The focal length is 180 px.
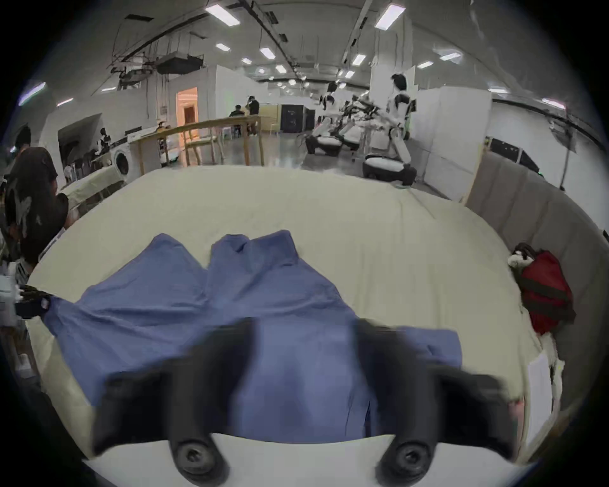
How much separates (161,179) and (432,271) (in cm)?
118.3

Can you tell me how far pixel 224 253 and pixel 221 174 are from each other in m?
0.584

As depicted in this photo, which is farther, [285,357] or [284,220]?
[284,220]

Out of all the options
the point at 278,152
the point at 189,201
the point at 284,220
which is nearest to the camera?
the point at 284,220

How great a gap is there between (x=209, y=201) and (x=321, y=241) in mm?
381

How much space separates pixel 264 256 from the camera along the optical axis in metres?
0.311

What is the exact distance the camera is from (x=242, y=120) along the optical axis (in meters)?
1.309

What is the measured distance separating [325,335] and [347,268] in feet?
0.506

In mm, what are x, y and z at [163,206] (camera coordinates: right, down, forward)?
(-471, -125, 473)

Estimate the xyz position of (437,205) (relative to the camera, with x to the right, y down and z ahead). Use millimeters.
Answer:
(588, -169, 642)

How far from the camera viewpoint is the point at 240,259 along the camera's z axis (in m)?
0.306

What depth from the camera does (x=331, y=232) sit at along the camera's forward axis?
1.333 ft

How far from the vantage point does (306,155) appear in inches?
129.80

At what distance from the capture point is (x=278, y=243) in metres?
0.333

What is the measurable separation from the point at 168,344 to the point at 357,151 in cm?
481.3

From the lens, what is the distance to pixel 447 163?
191.0cm

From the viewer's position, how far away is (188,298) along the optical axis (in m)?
0.230

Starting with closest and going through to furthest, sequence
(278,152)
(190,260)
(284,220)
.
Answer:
(190,260)
(284,220)
(278,152)

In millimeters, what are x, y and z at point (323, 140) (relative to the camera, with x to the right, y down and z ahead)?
(357, -1965, 3055)

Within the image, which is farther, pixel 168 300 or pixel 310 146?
pixel 310 146

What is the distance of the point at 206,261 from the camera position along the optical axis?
12.06 inches

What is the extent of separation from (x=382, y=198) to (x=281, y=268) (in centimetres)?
49.3

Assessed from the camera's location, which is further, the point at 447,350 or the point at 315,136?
the point at 315,136
